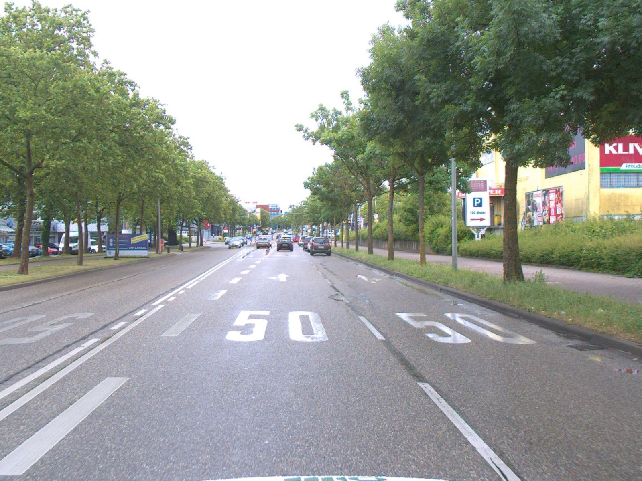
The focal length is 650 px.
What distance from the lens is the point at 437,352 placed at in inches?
347

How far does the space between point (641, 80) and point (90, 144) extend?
83.6 feet

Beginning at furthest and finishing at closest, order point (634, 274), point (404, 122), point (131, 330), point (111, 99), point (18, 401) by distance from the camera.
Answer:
1. point (111, 99)
2. point (634, 274)
3. point (404, 122)
4. point (131, 330)
5. point (18, 401)

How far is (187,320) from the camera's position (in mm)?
11746

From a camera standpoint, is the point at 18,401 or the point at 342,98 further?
the point at 342,98

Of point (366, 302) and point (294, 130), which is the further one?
point (294, 130)

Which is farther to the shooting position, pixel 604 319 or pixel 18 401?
pixel 604 319

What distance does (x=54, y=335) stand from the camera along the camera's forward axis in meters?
10.1

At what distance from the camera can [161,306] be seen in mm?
13995

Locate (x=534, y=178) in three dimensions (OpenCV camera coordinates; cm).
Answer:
(1876, -524, 5757)

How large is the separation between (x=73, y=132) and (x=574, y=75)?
20.1 metres

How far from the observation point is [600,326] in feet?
34.7

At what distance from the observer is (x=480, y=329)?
11.1 metres

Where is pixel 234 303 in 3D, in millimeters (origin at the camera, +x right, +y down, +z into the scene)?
(-2002, 1384, 14907)

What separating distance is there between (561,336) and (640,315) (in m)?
1.21

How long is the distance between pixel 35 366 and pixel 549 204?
4690 centimetres

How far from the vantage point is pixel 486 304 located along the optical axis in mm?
15747

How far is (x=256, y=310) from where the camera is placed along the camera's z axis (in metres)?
13.4

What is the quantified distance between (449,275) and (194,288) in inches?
322

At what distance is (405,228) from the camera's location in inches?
2373

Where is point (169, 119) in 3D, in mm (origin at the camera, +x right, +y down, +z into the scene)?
(-6921, -5245, 29271)

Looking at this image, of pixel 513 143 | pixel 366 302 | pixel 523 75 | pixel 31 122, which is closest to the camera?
pixel 523 75

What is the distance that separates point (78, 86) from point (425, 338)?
69.0 ft
